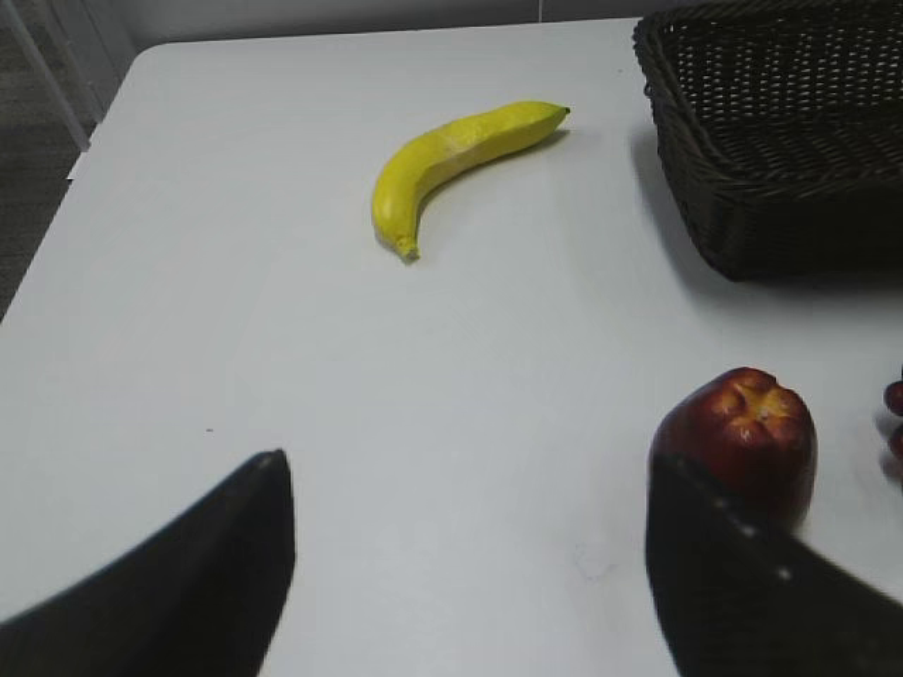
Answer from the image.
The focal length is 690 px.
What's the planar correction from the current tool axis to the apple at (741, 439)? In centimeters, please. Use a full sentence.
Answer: Aligning the claw with the apple at (741, 439) in the end effector's frame takes 11.9 cm right and 8.0 cm down.
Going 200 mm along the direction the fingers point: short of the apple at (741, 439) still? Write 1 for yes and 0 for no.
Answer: 0
